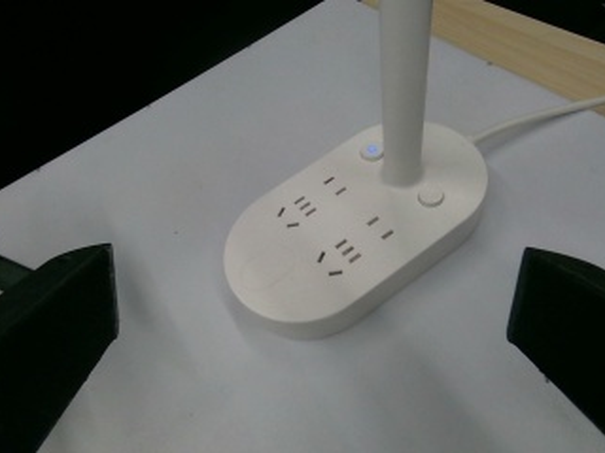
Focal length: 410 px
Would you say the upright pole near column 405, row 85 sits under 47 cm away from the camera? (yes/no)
Yes.
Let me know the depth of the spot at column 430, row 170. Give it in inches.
10.5
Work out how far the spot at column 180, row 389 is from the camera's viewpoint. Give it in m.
0.247
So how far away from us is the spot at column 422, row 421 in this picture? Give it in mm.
216
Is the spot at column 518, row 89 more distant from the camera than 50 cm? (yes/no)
No.
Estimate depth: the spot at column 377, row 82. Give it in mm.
373
